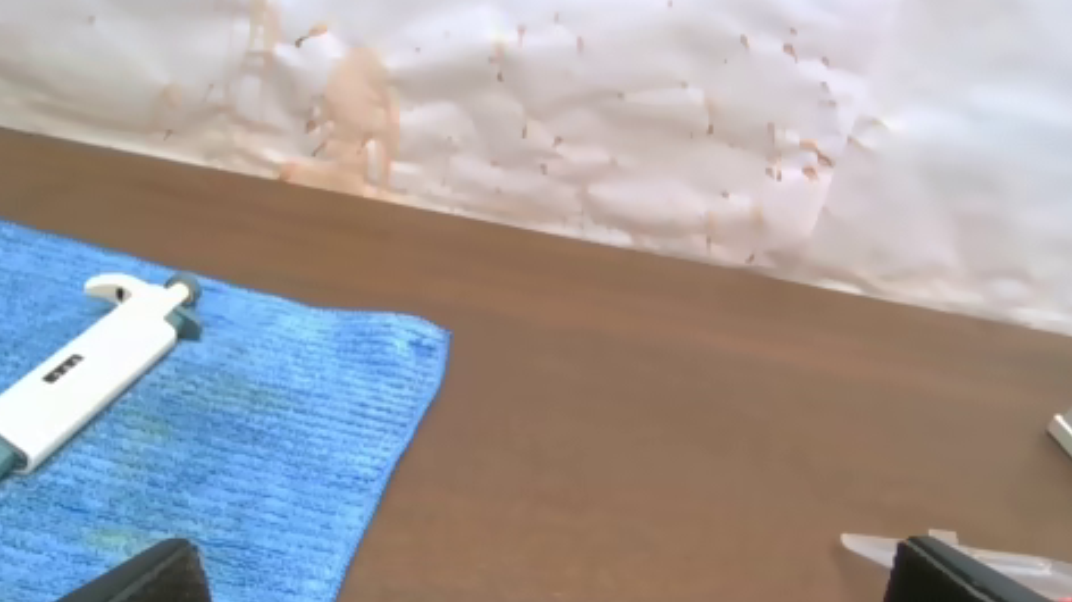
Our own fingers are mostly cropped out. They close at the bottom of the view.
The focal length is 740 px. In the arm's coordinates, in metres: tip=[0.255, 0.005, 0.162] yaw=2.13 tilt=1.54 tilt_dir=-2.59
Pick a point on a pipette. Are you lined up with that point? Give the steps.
Pipette: pixel (69, 375)
Spot straight below the gripper: below the picture
Gap right in the picture ≈ -0.188 m
Gap up in the picture ≈ 0.186 m
Picture right, in the arm's axes = (cos(yaw), sin(yaw)) = (cos(2.13), sin(2.13)) = (-0.531, 0.848)
Picture up, in the arm's axes = (-sin(yaw), cos(yaw)) = (-0.848, -0.531)
Move = gap right * picture right + gap up * picture up = -0.188 * (-0.531, 0.848) + 0.186 * (-0.848, -0.531) = (-0.058, -0.258) m
Goal = tip + move = (0.255, 0.005) + (-0.058, -0.258) = (0.197, -0.253) m
Length of the move = sqrt((-0.058)^2 + (-0.258)^2) = 0.264 m
Lined up (within 0.02 m)? 0.264 >= 0.02, so no
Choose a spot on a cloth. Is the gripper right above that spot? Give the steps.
Cloth: pixel (273, 448)
Spot straight below the gripper: below the picture
Gap right in the picture ≈ -0.098 m
Gap up in the picture ≈ 0.192 m
Picture right, in the arm's axes = (cos(yaw), sin(yaw)) = (cos(2.13), sin(2.13)) = (-0.531, 0.848)
Picture up, in the arm's axes = (-sin(yaw), cos(yaw)) = (-0.848, -0.531)
Move = gap right * picture right + gap up * picture up = -0.098 * (-0.531, 0.848) + 0.192 * (-0.848, -0.531) = (-0.111, -0.185) m
Goal = tip + move = (0.255, 0.005) + (-0.111, -0.185) = (0.144, -0.180) m
Length of the move = sqrt((-0.111)^2 + (-0.185)^2) = 0.216 m
Lined up (within 0.02 m)? 0.216 >= 0.02, so no
